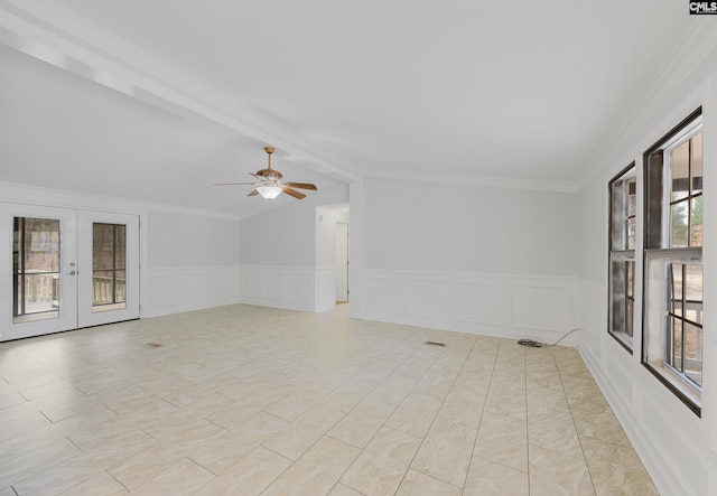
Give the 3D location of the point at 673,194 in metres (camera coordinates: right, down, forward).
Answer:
(1.98, -0.34, 2.04)

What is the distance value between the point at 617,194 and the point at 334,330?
13.4 ft

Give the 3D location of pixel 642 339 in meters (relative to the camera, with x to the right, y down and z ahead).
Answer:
(1.89, 0.61, 2.16)

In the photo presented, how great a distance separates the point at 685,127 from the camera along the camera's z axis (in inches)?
68.2

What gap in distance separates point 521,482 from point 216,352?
3.59 meters

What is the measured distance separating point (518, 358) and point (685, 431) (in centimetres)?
246

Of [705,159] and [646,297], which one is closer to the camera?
[705,159]

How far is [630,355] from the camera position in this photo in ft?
7.85

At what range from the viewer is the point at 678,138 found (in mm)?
1880

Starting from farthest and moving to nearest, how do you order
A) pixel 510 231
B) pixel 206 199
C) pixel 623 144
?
1. pixel 206 199
2. pixel 510 231
3. pixel 623 144

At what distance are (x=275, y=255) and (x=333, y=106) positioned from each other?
5038 mm

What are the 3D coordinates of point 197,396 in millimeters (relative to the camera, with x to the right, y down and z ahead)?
(-1429, 1324, 2885)

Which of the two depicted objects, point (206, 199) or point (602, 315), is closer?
point (602, 315)

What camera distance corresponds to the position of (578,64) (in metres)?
1.90

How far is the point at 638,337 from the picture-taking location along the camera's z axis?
2.22 meters

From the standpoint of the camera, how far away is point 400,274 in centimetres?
587

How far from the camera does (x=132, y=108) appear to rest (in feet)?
10.5

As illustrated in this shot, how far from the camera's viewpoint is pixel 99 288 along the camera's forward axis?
218 inches

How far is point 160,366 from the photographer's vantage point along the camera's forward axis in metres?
3.61

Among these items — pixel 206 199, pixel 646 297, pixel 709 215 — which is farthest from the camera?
pixel 206 199

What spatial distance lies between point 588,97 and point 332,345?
383 cm

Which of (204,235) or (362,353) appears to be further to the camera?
(204,235)

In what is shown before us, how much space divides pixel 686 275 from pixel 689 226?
0.30m
